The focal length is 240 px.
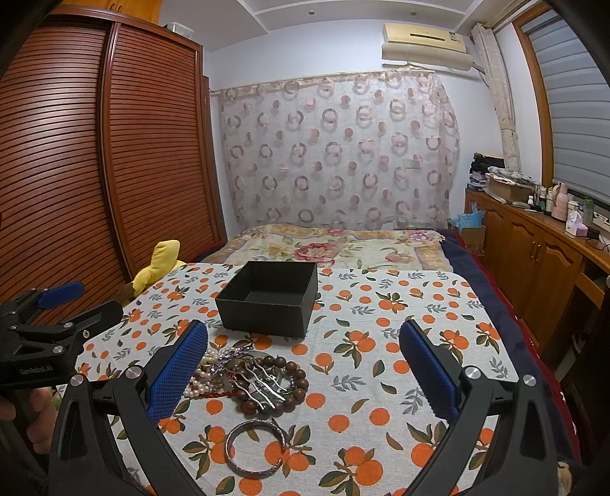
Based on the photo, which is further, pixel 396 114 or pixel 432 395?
pixel 396 114

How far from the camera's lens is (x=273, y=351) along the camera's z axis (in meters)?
0.29

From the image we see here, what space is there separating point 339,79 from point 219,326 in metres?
2.25

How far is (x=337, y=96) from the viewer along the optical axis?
69.59 inches

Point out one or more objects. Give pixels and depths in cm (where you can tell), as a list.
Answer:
- brown wooden bead bracelet (294, 382)
- empty black box (269, 301)
- silver hair comb (259, 382): 24.2 cm
- yellow plush toy (160, 263): 65.3 cm
- slatted wardrobe (95, 172)
- silver bangle (256, 448)

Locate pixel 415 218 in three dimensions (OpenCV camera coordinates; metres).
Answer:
(1.069, -0.370, 2.048)

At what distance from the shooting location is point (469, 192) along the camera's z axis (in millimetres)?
1747

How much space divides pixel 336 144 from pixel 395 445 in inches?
86.16

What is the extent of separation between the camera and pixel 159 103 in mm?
826

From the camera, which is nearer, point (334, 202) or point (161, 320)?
point (161, 320)

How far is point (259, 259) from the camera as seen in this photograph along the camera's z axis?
1232 millimetres

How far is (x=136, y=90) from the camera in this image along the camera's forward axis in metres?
0.65

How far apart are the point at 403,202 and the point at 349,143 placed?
0.74m

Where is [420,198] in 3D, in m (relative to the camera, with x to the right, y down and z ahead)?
(1.095, -0.551, 1.956)

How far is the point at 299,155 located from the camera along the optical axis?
2.07m

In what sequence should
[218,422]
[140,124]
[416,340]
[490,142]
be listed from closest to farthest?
[416,340], [218,422], [140,124], [490,142]

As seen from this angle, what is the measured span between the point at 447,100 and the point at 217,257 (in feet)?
7.65

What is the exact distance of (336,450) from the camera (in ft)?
0.53
